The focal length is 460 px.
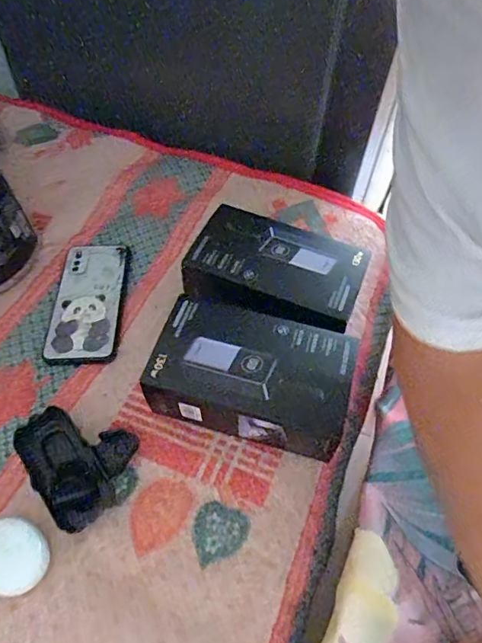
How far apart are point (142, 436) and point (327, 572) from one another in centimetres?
21.0

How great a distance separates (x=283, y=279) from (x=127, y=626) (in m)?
0.32

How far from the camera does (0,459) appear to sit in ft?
1.46

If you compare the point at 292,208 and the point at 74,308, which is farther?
the point at 292,208

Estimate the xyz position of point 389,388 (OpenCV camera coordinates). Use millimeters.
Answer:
(152, 68, 468)

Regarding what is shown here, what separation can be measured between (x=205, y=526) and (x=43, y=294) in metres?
0.33

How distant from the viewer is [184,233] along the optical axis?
59.9 centimetres

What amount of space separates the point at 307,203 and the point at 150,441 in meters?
0.37

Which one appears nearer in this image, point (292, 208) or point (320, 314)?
point (320, 314)

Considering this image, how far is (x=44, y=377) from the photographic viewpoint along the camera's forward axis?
493 mm

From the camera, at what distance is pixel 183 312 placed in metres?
0.44

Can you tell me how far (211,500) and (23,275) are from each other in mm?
348

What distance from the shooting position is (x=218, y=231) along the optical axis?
0.50 meters

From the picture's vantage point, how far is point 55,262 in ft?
1.92

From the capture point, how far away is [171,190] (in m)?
0.64

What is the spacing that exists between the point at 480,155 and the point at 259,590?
36.8 cm

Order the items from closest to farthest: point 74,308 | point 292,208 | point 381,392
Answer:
point 381,392
point 74,308
point 292,208

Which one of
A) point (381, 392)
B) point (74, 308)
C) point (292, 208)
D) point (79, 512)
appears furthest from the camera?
point (292, 208)

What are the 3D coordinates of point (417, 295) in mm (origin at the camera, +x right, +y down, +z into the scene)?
(77, -12, 196)

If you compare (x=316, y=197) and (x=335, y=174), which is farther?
(x=335, y=174)

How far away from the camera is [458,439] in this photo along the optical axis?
25.1 cm

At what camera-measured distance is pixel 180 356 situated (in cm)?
41.3

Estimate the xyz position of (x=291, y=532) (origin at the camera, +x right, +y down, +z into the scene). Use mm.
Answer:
(45, 186, 414)
